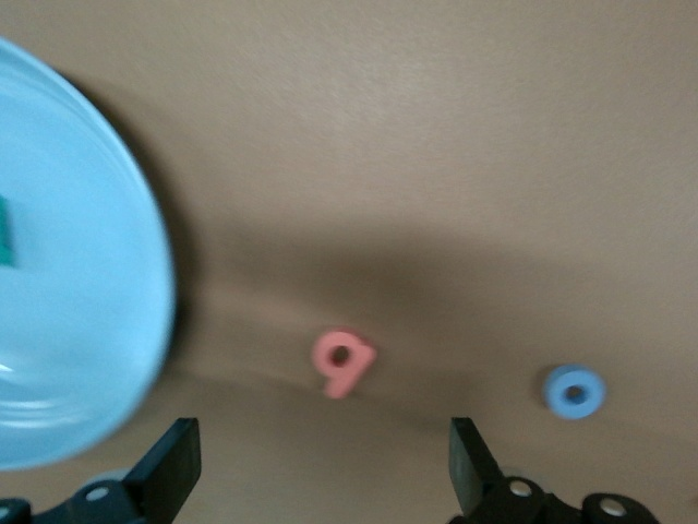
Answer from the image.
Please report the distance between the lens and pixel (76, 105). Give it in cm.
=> The depth is 17 cm.
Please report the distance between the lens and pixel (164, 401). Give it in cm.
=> The depth is 22 cm.
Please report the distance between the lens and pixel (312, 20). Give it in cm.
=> The depth is 18 cm.
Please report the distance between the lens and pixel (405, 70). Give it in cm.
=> The depth is 18 cm.
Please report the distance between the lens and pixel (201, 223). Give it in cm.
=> The depth is 20 cm.
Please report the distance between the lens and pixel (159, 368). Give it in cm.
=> The depth is 21 cm.
